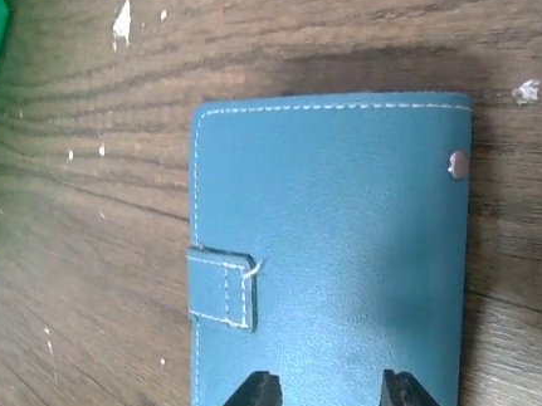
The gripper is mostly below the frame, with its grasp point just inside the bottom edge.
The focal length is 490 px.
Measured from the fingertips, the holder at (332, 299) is 28 mm away.
